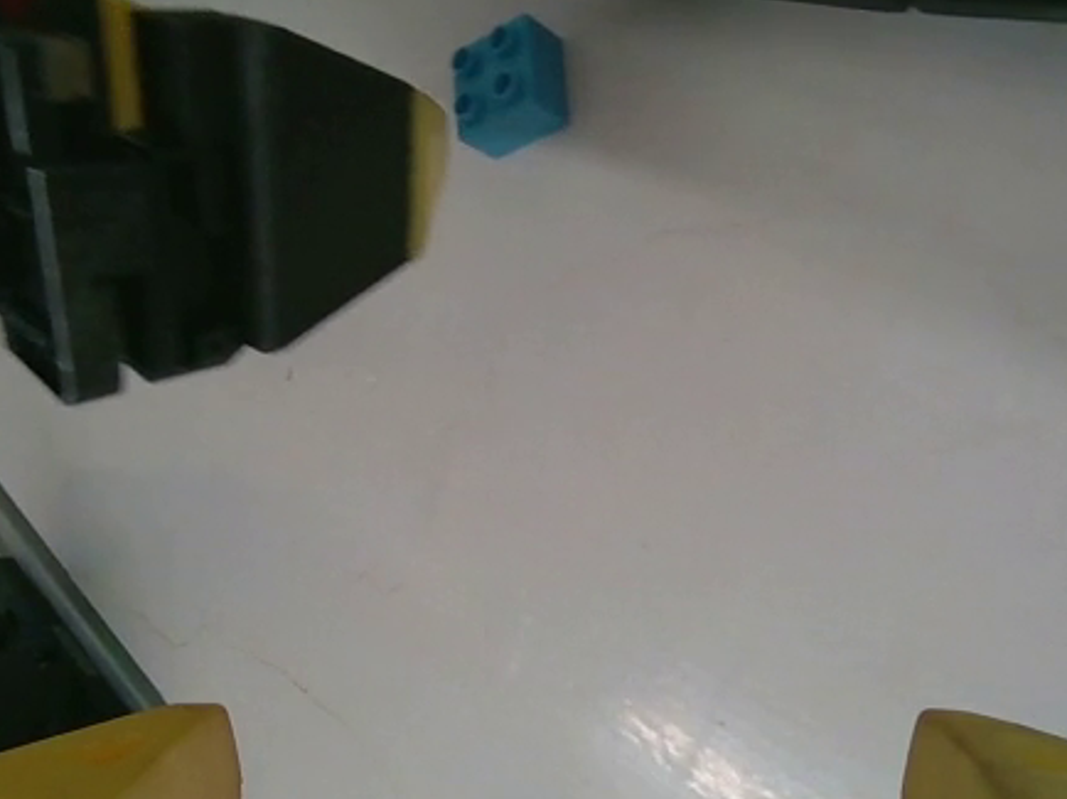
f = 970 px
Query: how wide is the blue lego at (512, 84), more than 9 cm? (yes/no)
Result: No.
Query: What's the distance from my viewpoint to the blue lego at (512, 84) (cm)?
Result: Approx. 29.7 cm.
